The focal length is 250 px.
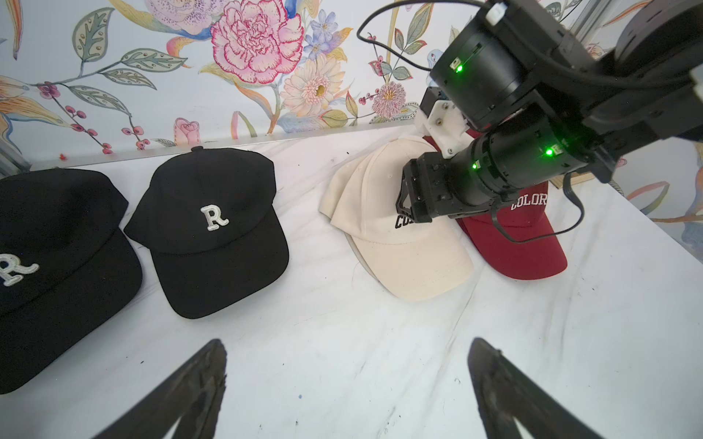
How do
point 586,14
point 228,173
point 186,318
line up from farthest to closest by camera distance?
point 586,14
point 228,173
point 186,318

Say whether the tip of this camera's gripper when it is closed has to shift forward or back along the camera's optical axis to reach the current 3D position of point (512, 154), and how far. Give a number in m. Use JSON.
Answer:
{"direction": "forward", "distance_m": 0.091}

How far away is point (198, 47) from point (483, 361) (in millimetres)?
529

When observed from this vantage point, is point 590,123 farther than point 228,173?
No

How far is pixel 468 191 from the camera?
236 millimetres

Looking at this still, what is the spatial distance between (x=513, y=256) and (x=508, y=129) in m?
0.273

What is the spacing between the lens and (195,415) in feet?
0.266

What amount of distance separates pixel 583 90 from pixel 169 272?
1.424 ft

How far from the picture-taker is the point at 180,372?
2.97 inches

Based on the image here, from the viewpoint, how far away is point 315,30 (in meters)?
0.446

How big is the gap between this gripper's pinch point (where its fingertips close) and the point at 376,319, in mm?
256

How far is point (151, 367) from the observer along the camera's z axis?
276 millimetres

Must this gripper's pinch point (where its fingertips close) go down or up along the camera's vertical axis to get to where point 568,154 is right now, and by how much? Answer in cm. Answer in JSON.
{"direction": "up", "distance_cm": 8.5}

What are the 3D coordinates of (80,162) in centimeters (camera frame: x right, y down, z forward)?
(-49.0, -8.7, 45.0)

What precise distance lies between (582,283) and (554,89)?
394mm

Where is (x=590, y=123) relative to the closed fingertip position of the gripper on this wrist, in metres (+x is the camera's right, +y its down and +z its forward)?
(0.139, -0.099, 0.046)

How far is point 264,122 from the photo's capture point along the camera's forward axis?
0.530 metres

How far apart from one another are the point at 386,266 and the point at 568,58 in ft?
0.893

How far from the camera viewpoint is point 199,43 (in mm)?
401

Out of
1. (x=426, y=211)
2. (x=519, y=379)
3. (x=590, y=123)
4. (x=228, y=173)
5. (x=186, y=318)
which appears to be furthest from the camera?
(x=228, y=173)

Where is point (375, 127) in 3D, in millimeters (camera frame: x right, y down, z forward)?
(67, -201, 611)

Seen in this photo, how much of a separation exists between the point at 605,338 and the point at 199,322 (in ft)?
1.829

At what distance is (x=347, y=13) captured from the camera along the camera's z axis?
0.445 m

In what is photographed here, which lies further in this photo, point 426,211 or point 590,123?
point 426,211

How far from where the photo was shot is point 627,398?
1.026 ft

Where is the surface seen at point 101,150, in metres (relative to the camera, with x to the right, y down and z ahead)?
(-0.466, -0.111, 0.464)

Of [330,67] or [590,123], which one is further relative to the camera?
[330,67]
